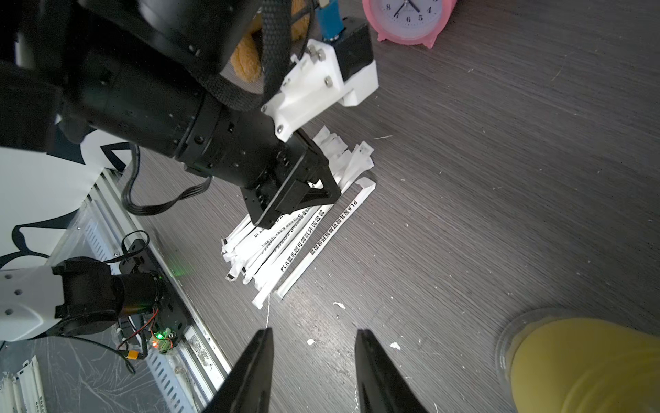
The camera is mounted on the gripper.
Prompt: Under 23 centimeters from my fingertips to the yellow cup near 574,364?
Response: yes

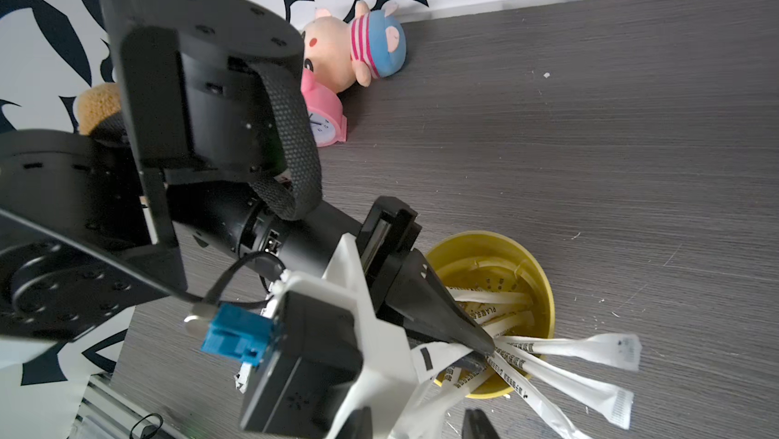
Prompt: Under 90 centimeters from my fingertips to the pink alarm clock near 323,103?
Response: yes

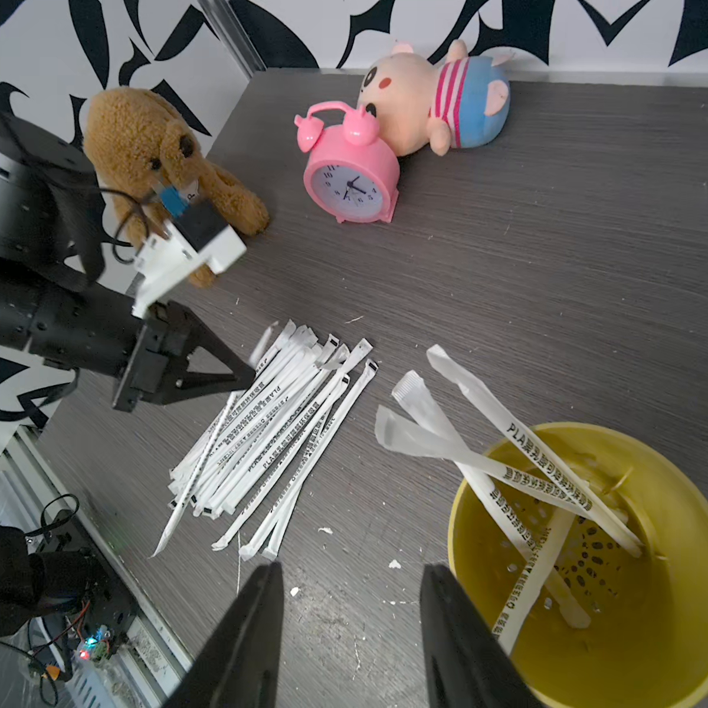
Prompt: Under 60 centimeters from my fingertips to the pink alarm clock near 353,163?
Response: yes

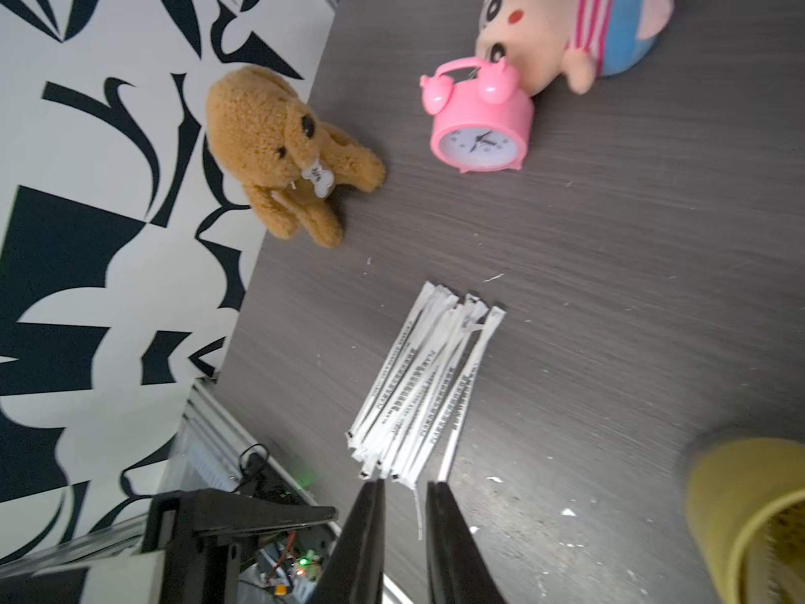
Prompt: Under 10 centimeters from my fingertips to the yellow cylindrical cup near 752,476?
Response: no

